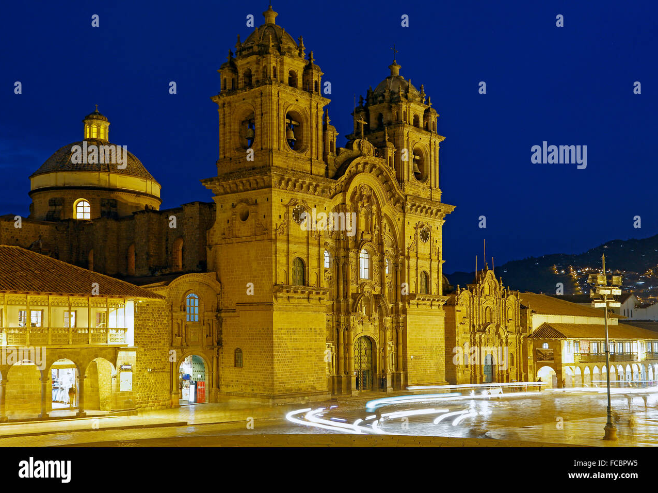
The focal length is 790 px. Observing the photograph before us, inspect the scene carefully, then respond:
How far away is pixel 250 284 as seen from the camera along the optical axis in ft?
148

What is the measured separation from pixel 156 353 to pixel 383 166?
811 inches

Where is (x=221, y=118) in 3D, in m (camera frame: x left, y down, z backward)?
(6.55, -7.76, -47.93)

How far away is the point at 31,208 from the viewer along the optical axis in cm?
5876

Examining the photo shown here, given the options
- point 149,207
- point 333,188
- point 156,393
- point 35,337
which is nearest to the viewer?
point 35,337

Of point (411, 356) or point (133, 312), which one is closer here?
point (133, 312)

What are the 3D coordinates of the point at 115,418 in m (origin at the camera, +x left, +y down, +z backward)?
(9.96, 8.05, -36.90)

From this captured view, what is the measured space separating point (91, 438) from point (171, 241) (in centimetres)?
2198

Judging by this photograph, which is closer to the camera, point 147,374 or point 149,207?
point 147,374

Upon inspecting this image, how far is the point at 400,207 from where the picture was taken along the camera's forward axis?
55224 mm

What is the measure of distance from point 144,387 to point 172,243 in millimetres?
12438

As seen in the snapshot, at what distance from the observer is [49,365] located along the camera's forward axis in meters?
35.3

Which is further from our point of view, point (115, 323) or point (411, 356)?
point (411, 356)

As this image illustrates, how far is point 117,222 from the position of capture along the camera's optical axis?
2064 inches

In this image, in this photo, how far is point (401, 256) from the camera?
2164 inches

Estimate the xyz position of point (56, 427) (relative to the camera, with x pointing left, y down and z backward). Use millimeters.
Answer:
(11443, 7596, -33145)

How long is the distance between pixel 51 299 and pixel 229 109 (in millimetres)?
17105

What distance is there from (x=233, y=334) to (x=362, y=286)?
32.9 feet

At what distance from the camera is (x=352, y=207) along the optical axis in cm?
5175

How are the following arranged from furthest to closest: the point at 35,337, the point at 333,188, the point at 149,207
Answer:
the point at 149,207, the point at 333,188, the point at 35,337

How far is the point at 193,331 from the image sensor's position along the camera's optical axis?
4493 centimetres

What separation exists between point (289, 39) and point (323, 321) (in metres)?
17.2

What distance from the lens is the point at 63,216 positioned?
56.4 meters
